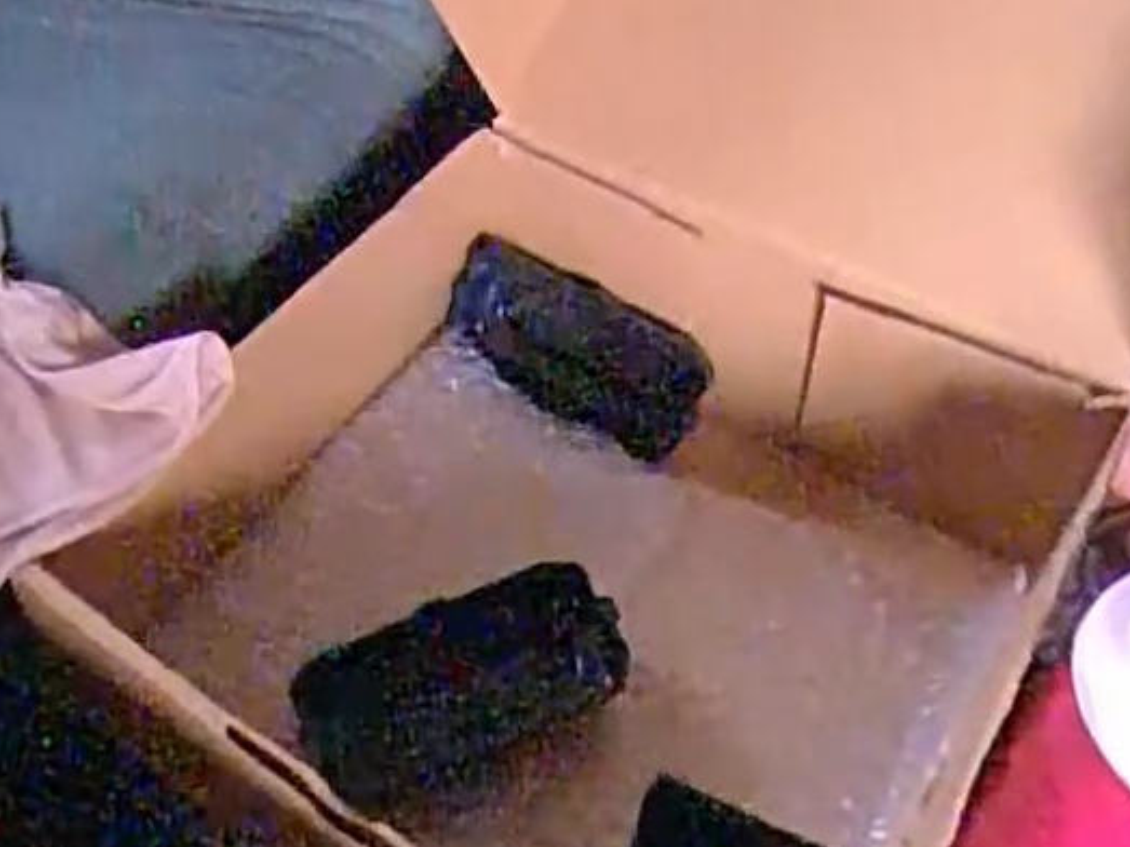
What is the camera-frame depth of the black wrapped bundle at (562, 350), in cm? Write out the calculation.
Opposite edges: (452, 285), (699, 410)
True size parallel to the image plane ≈ 11.7 cm
Apparent size = √((699 − 452)² + (410 − 285)²) = 277 px
Focal length ≈ 1300 px
Depth = focal length × true size ÷ apparent size = 1300 × 11.7 ÷ 277 = 54.9 cm
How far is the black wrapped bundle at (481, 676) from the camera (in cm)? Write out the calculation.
Opposite edges: (305, 760), (618, 612)
True size parallel to the image plane ≈ 11.9 cm
Apparent size = √((618 − 305)² + (760 − 612)²) = 346 px
Depth = focal length × true size ÷ apparent size = 1300 × 11.9 ÷ 346 = 44.7 cm
